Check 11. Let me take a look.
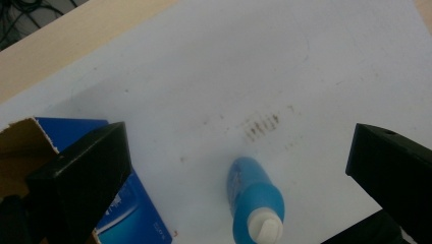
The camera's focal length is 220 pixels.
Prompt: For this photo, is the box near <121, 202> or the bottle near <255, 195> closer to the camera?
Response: the bottle

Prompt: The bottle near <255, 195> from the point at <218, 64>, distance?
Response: 24 centimetres

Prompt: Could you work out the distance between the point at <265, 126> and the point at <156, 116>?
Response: 19 centimetres

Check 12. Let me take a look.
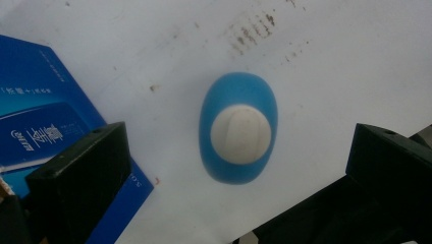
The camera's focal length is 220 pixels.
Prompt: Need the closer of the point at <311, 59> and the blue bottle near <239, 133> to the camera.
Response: the blue bottle near <239, 133>

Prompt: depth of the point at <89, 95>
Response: 31 centimetres

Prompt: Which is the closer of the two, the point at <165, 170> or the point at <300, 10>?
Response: the point at <300, 10>

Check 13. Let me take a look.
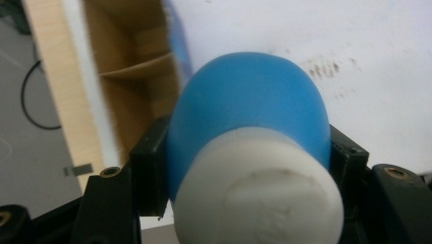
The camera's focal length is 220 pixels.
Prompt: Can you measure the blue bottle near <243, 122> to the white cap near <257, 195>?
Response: 3 centimetres

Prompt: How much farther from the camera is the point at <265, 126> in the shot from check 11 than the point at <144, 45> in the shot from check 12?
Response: 10 centimetres

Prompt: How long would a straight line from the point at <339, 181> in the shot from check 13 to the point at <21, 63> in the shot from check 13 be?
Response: 149 centimetres

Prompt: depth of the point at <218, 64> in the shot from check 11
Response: 39 centimetres

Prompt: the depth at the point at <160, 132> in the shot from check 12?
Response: 32 centimetres

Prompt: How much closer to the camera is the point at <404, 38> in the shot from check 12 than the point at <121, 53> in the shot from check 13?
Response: 7 centimetres

